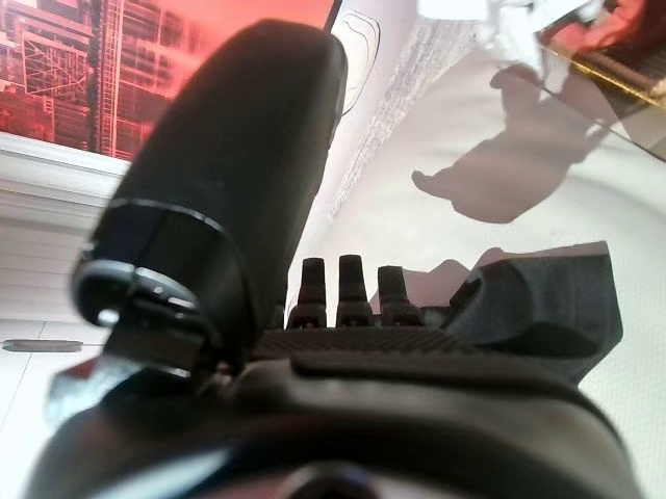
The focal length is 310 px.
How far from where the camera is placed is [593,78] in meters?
0.40

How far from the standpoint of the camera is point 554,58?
17.44 inches

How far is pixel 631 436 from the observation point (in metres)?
0.19

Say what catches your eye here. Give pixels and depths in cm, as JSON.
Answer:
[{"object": "dark cloth", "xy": [541, 303], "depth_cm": 23.6}]

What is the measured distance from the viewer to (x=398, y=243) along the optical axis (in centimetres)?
40.4

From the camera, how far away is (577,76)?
1.332ft

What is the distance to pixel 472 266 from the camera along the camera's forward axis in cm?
30.7

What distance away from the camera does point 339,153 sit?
5.911 feet

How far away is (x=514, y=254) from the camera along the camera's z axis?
0.941 ft
